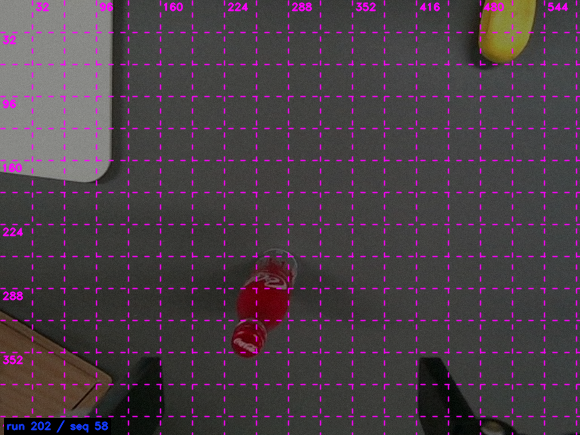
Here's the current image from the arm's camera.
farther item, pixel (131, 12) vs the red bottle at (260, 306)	pixel (131, 12)
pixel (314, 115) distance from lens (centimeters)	50.7
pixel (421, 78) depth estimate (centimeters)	48.7
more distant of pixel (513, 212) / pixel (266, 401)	pixel (266, 401)
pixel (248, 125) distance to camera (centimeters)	51.7
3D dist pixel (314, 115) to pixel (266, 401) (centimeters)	39.4
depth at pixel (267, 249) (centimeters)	55.2
